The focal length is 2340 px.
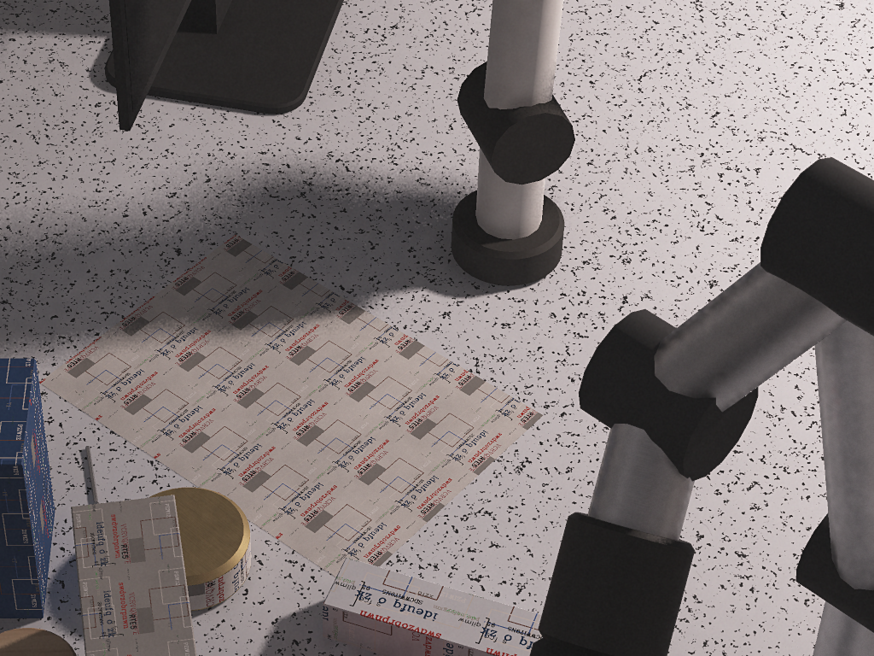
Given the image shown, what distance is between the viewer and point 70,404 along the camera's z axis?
1.67 m

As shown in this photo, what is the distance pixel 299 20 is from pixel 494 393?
456mm

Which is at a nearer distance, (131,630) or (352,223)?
(131,630)

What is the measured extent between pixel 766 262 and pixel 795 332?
38mm

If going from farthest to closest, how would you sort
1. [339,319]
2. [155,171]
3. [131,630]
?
[155,171] → [339,319] → [131,630]

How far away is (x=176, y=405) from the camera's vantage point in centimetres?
167.6

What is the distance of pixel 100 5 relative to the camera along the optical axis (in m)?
2.01

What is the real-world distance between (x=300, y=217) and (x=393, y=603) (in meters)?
0.42

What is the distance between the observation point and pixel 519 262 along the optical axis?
175.6 centimetres

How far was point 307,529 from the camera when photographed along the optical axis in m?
1.60

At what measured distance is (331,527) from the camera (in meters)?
1.60

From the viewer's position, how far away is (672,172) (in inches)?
73.93

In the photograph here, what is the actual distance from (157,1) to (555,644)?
734 millimetres

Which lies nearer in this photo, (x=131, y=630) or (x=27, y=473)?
(x=131, y=630)

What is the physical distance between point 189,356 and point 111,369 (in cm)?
5.7

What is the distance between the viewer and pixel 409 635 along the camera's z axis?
1498 mm

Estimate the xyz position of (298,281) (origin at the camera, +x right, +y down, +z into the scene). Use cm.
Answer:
(-10.5, -3.5, 177.3)

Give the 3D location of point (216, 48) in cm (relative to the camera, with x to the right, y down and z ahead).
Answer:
(-18.4, -23.4, 195.9)

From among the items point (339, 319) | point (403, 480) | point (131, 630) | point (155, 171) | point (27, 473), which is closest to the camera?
point (131, 630)

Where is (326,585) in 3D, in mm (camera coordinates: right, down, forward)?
(-74, 172, 1562)

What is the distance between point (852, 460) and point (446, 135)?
0.75 meters

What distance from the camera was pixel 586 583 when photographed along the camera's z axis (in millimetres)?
1162

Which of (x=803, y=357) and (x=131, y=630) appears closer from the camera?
(x=131, y=630)
